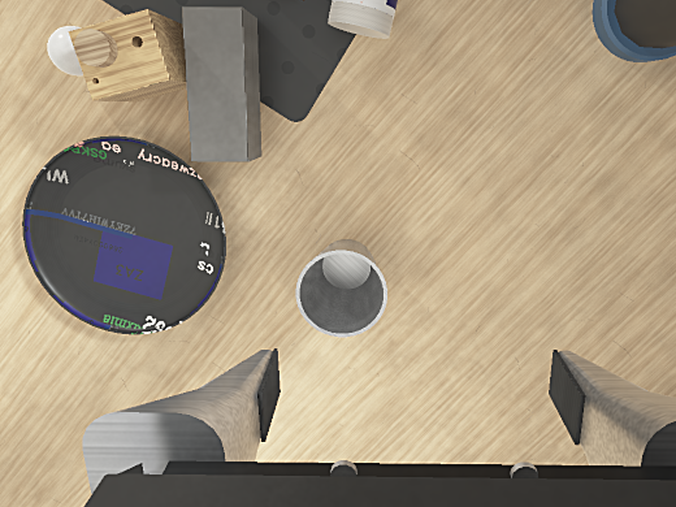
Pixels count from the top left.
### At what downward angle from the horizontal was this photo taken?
approximately 73 deg

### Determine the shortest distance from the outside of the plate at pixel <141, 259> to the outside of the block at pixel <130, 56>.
approximately 3.0 cm

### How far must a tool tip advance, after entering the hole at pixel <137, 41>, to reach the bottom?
approximately 1.0 cm

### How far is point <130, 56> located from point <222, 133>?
approximately 8.5 cm

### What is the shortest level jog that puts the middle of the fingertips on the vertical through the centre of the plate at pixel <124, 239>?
approximately 24.2 cm

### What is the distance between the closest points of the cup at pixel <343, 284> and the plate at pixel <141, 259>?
approximately 8.1 cm

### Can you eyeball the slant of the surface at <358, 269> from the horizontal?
approximately 0 deg

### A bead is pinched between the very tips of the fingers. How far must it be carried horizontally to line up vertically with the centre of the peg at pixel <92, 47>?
approximately 24.4 cm

